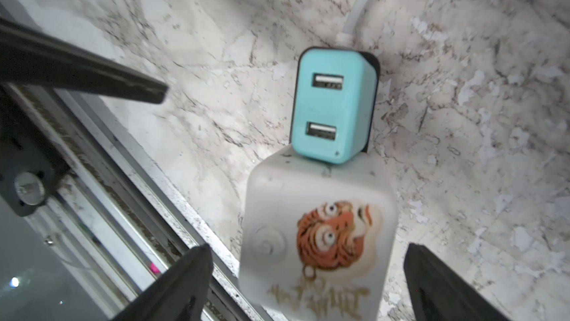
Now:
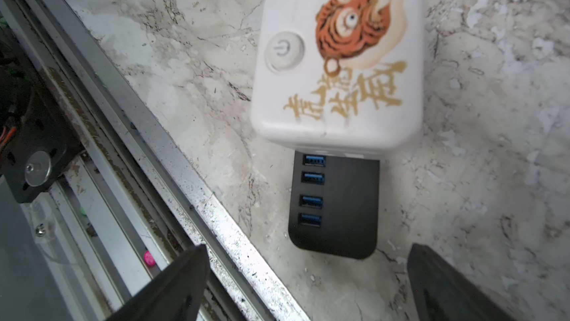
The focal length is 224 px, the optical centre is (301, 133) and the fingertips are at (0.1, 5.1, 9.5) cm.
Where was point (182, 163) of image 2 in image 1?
[173, 190]
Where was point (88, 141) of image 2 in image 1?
[74, 162]
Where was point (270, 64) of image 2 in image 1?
[256, 252]
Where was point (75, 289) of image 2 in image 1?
[95, 286]
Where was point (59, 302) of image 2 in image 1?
[84, 294]
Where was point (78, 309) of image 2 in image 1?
[101, 300]
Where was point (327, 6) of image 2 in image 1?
[308, 217]
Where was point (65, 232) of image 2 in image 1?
[72, 241]
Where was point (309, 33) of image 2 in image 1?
[291, 236]
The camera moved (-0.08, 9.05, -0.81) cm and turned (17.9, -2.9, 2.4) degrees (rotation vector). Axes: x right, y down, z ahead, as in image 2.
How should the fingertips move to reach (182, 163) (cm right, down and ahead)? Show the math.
Same point in image 1: (173, 190)
Lens distortion: small
Corrected for the turn = (173, 190) rotated by (-17.9, 2.9, -2.4) degrees = (175, 277)
Disparity in y = 277 - 163 = 114 px
Pixels from centre = 277 - 133 = 144 px
Depth = (focal length * move down - pixels from centre * move ahead) / disparity = (224 * 9.05 - 144 * (-0.81)) / 114 = (2027.2 - (-116.64)) / 114 = 2143.84 / 114 = 18.8 cm
Right of the camera = (x - centre x) * depth / focal length = (182 - 301) * 18.8 / 224 = -10.0 cm
Down from the camera = (y - centre y) * depth / focal length = (163 - 133) * 18.8 / 224 = 2.5 cm
From the fingertips = (right, down, depth) - fingertips = (-10.0, 2.5, 18.8) - (0.1, 5.1, 9.5) = (-10.1, -2.6, 9.3) cm
Between the fingers? no
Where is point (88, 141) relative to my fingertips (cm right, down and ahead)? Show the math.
Same point in image 1: (74, 162)
Lens distortion: small
Corrected for the turn = (74, 162) rotated by (-17.9, 2.9, -2.4) degrees = (78, 245)
Disparity in y = 245 - 141 = 104 px
Pixels from centre = 245 - 133 = 112 px
Depth = (focal length * move down - pixels from centre * move ahead) / disparity = (224 * 9.05 - 112 * (-0.81)) / 104 = (2027.2 - (-90.72)) / 104 = 2117.92 / 104 = 20.4 cm
Right of the camera ~ -19.5 cm
Down from the camera ~ 0.6 cm
From the fingertips = (right, down, depth) - fingertips = (-19.5, 0.6, 20.4) - (0.1, 5.1, 9.5) = (-19.6, -4.5, 10.9) cm
Between the fingers? no
